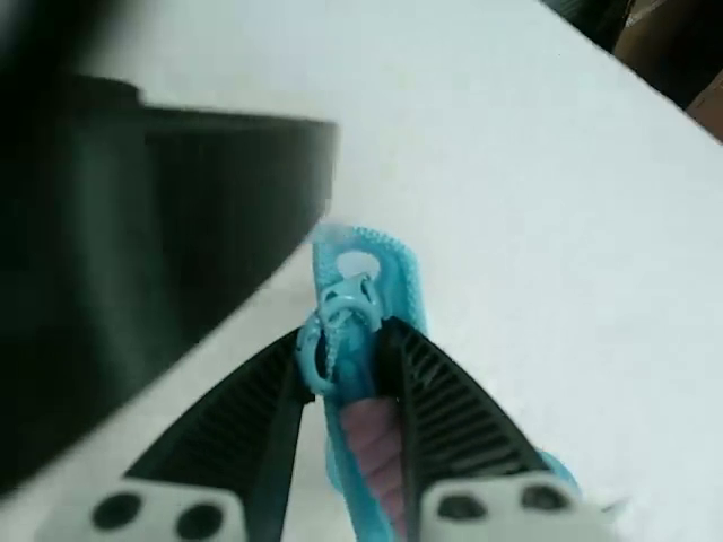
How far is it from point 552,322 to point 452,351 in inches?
2.31

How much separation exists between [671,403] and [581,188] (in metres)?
0.129

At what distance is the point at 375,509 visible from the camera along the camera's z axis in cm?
12.6

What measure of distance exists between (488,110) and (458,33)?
0.054 metres

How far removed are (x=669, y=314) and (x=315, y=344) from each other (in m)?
0.246

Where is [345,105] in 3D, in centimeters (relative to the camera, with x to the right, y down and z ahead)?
(-0.6, -9.6, 31.1)

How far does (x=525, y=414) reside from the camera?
0.922ft

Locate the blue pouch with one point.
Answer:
[364, 258]

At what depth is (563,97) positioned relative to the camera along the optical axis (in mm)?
313

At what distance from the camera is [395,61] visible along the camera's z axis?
0.317 m

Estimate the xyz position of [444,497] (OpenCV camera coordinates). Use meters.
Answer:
(0.013, 0.035, 0.076)

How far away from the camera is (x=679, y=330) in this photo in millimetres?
287

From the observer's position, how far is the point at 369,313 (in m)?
0.135

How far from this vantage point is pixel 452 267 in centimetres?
29.3

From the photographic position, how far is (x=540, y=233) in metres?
0.297

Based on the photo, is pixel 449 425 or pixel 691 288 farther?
pixel 691 288
